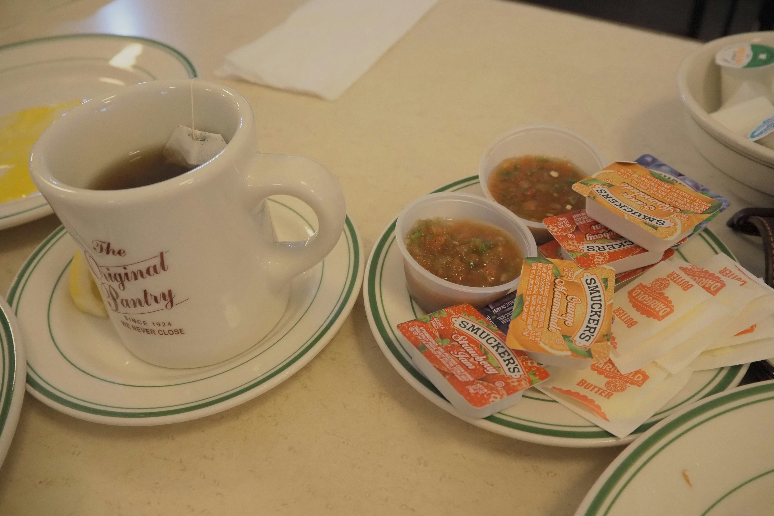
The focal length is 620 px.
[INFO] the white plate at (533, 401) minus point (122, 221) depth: 37 millimeters.
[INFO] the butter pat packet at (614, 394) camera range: 242 millimeters.
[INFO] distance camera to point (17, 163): 343 millimeters.
